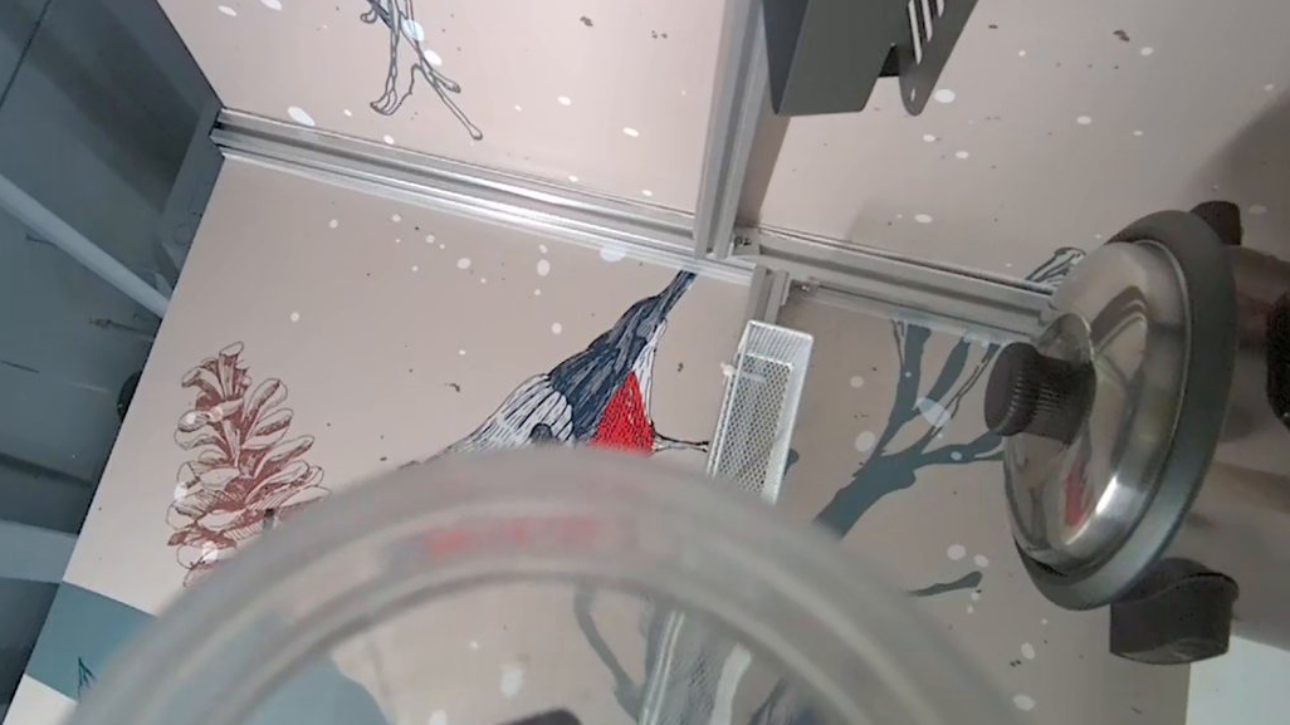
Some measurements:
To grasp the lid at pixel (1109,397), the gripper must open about 0.11 m.
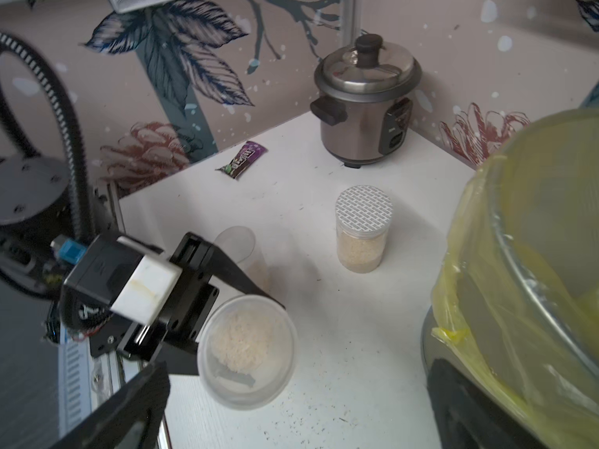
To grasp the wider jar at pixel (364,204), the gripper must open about 0.07 m.
